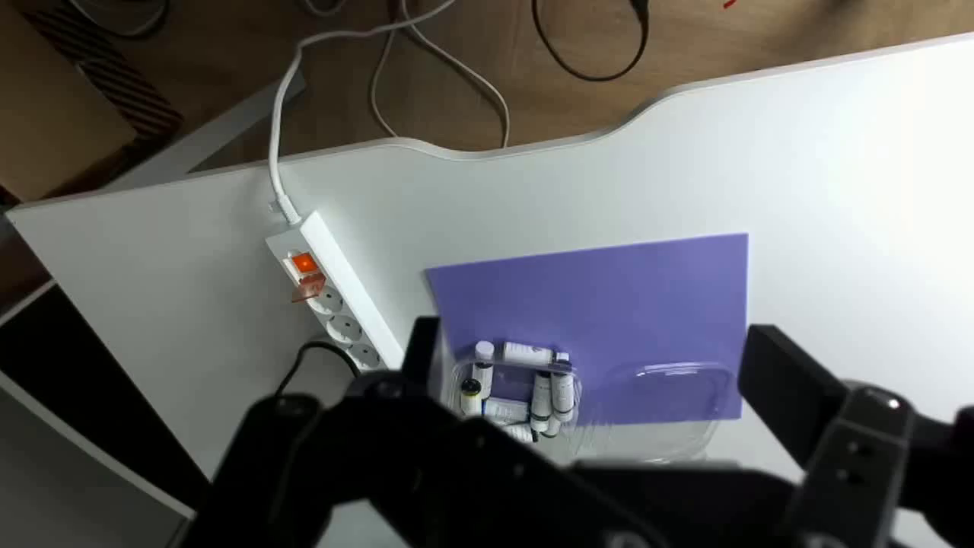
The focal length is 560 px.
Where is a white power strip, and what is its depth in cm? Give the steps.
Position in the image: (343, 309)
Edges: (314, 314), (361, 285)
Apparent span = √((361 - 314)² + (314 - 285)²) = 55 px
Real span ≈ 5.9 cm
Distance from the camera = focal length × real span / apparent span = 560 × 5.9 / 55 = 60.1 cm
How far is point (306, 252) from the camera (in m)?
0.563
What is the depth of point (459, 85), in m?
1.242
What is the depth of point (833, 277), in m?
0.559
